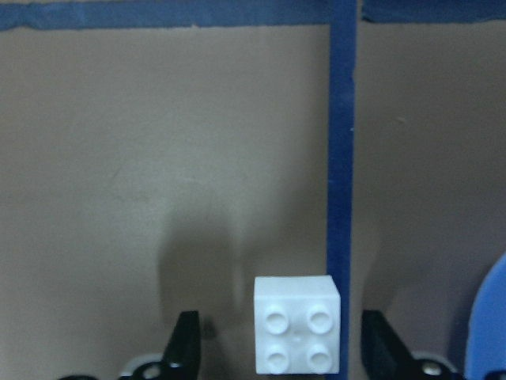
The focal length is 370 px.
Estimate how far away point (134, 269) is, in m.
0.16
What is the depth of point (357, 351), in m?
0.17
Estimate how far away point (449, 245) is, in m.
0.15
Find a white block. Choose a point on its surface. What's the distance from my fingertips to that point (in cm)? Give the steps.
Where the fingertips would meet: at (283, 323), depth ≈ 16.0 cm
White block: at (297, 309), depth ≈ 14.2 cm
Forward = object depth − fingertip depth = 14.2 − 16.0 = -1.8 cm
Right of the fingertips ≈ 0.4 cm
Down from the fingertips ≈ -1.2 cm
Straight-line distance = √(forward² + right² + down²) = √((-1.8)² + 0.4² + (-1.2)²) = 2.2 cm
